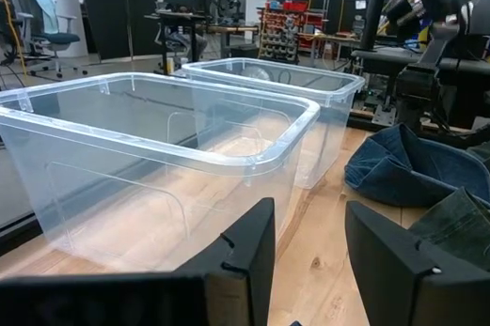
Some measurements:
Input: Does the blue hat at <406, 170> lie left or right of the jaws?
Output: right
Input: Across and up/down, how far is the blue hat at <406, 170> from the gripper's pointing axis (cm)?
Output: right by 14.1 centimetres / down by 8.9 centimetres
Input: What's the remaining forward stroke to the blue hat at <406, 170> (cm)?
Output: roughly 26.1 centimetres
